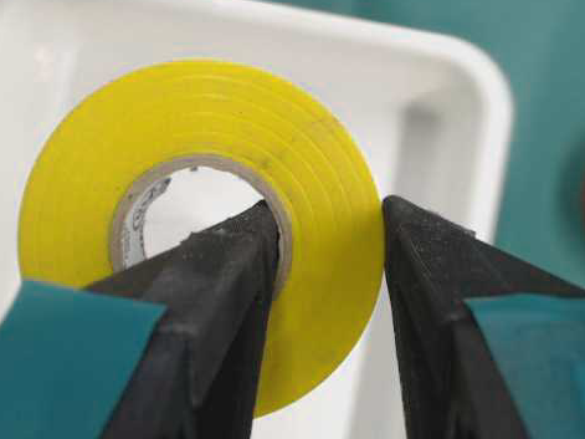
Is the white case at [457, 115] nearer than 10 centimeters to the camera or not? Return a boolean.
False
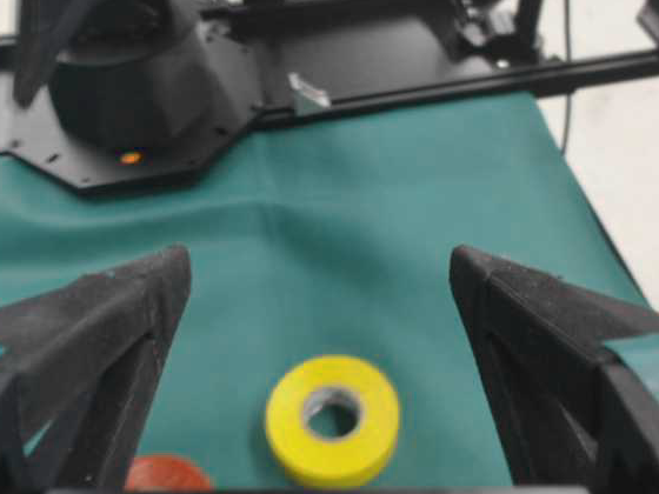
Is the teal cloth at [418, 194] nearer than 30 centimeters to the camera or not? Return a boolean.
False
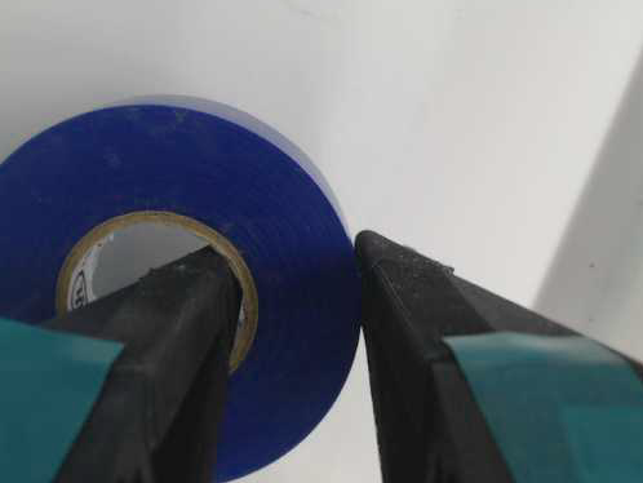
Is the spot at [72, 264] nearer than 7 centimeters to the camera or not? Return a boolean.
False
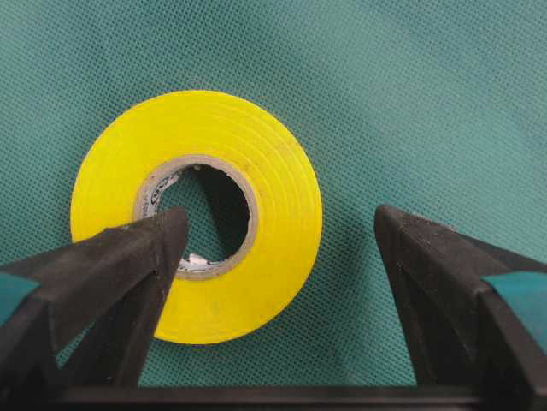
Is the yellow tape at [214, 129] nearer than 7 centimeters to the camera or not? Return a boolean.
False
